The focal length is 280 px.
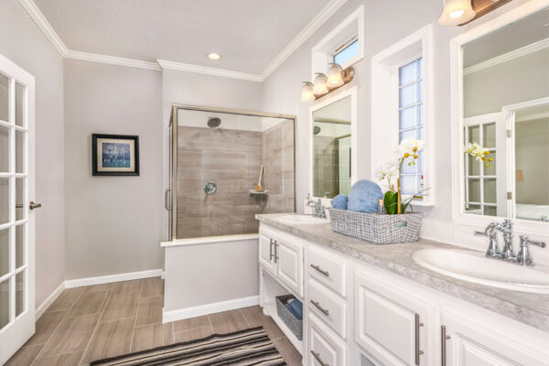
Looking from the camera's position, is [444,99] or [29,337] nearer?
[444,99]

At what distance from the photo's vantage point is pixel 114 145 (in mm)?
3309

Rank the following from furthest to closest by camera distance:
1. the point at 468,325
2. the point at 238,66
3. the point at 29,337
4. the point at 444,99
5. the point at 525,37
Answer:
the point at 238,66
the point at 29,337
the point at 444,99
the point at 525,37
the point at 468,325

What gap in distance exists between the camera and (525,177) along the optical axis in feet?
3.75

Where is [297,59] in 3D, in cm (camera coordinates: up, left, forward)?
(124, -23, 286)

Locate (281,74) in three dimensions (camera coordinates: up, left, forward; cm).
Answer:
(124, -8, 324)

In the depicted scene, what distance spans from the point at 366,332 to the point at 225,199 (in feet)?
6.22

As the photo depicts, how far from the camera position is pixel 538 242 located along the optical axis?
1022 millimetres

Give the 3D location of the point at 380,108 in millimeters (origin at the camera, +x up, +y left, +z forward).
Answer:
(488, -692, 1859)

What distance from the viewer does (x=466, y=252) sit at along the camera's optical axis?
1.21 m

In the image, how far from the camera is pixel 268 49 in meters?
3.04

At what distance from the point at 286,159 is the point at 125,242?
2176mm

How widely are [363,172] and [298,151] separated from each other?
1016mm

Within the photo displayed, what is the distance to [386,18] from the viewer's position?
1.78 meters

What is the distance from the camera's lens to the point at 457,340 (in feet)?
2.78

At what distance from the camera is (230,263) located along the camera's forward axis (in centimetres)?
263

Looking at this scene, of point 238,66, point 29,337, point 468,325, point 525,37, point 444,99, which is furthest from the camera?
point 238,66

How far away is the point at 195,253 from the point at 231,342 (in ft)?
2.59

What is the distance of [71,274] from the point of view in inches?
125

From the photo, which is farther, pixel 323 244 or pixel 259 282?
pixel 259 282

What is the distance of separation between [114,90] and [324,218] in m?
2.83

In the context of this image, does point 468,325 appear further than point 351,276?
No

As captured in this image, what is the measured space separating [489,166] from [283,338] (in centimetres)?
177
